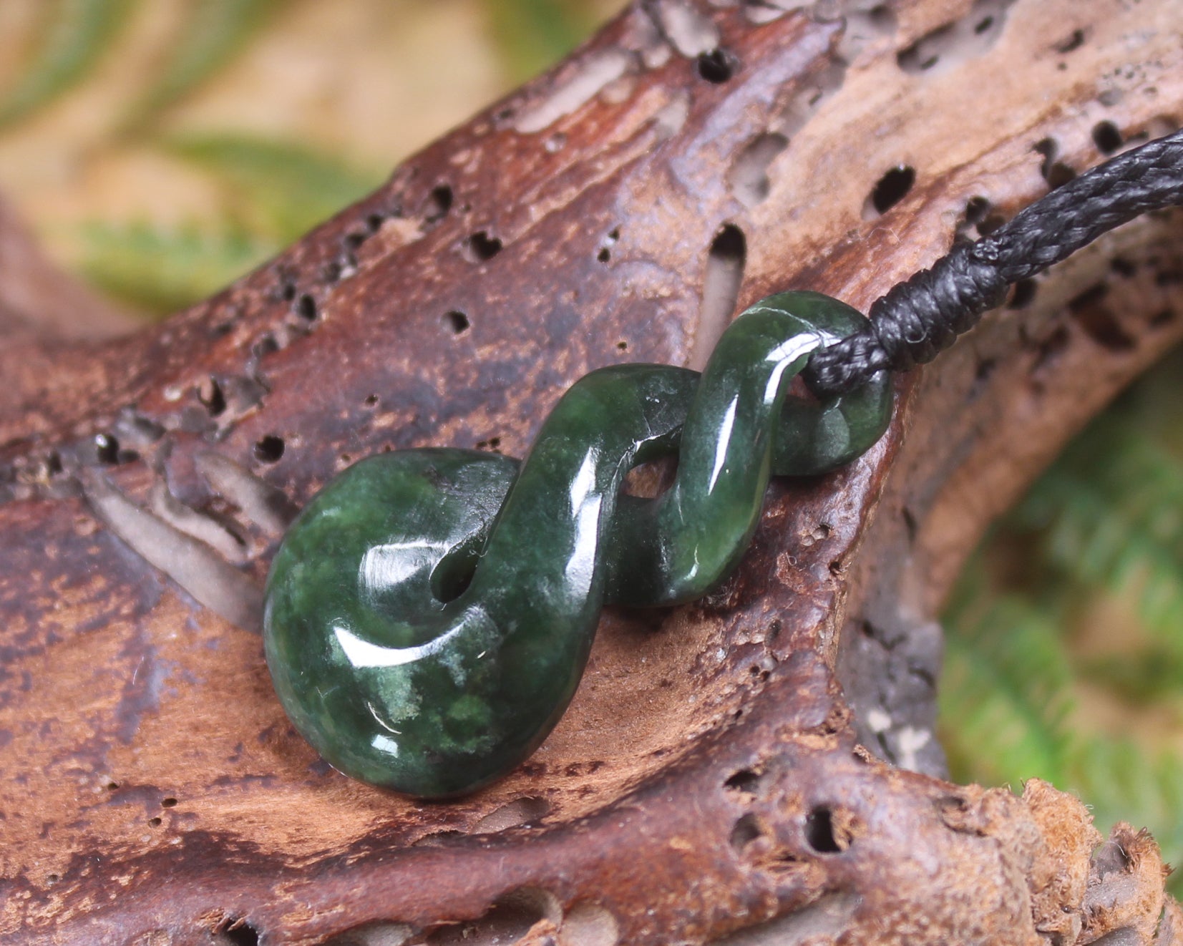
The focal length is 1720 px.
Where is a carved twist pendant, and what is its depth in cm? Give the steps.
Position in the image: (538, 552)
Edge pixels: (288, 713), (860, 325)
Size in pixels = √((860 − 288)² + (713 − 325)²) = 691 px
True size ≈ 3.9 cm
Depth = focal length × true size / size in pixels = 1720 × 3.9 / 691 = 9.7 cm
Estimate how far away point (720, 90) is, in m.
0.11
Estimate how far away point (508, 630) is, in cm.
9.5
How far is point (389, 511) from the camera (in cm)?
9.8
